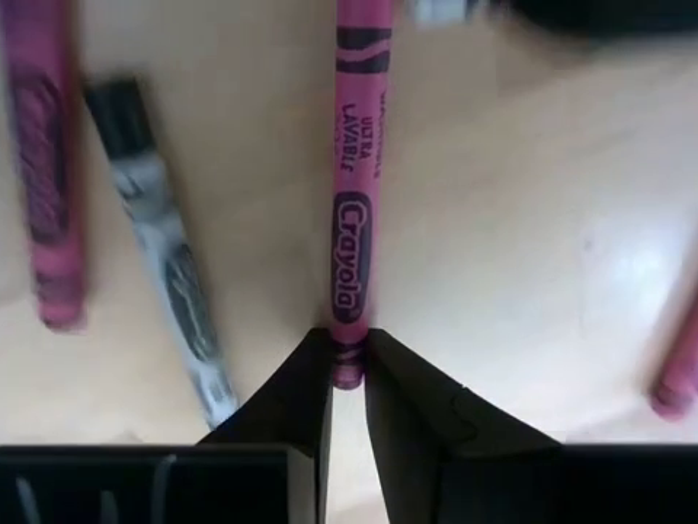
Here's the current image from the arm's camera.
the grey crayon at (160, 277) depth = 3 inches
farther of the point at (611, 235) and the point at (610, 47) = the point at (611, 235)
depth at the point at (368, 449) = 5 inches
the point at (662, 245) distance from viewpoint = 5 inches
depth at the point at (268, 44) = 3 inches
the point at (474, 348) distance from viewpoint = 5 inches
